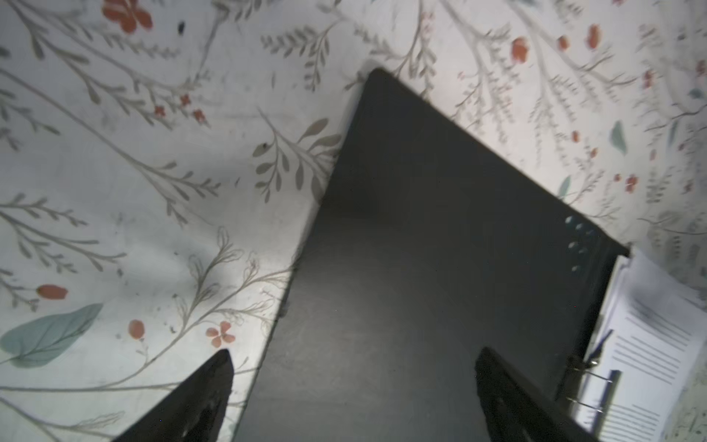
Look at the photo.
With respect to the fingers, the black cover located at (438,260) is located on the right.
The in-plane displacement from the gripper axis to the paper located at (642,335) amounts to 31.3 centimetres to the right and 13.5 centimetres down.
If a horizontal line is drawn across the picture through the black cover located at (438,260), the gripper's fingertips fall below it.
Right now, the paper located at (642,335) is 36.2 centimetres from the gripper tips.
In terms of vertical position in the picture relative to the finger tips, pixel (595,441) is further down.
